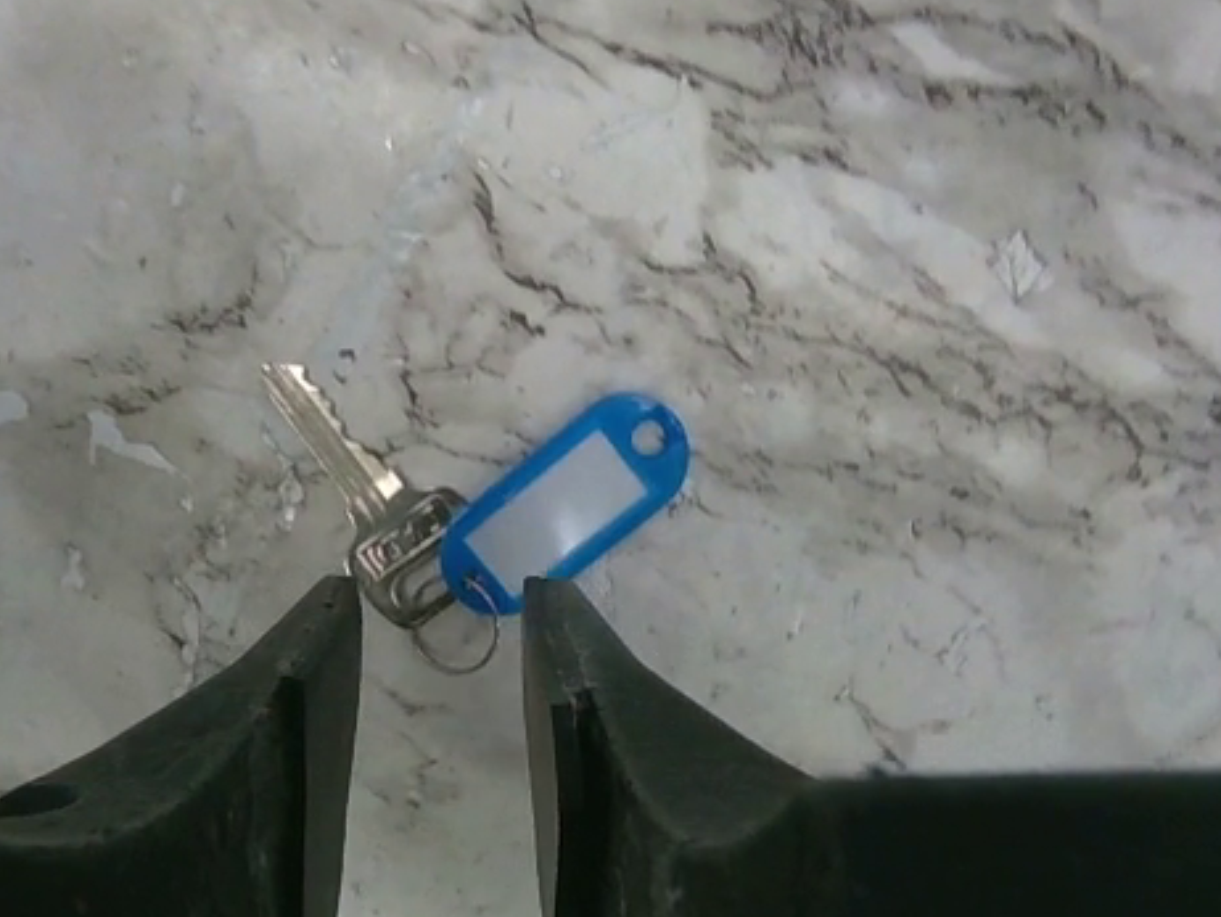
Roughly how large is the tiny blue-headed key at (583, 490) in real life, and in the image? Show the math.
Physical size ~ 4.9 cm
Edge pixels: (454, 595), (674, 417)
Size in the image = sqrt((674 - 454)**2 + (595 - 417)**2) = 283 px
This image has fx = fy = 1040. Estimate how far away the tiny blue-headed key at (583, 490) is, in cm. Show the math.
Distance from the camera = focal length * physical size / size in the image = 1040 * 4.9 / 283 = 18.0 cm
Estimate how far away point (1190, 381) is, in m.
0.175
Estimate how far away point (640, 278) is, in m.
0.176
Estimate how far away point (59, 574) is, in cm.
19.0
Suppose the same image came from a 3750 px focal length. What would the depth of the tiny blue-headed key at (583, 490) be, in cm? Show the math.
Distance from the camera = focal length * physical size / size in the image = 3750 * 4.9 / 283 = 64.9 cm
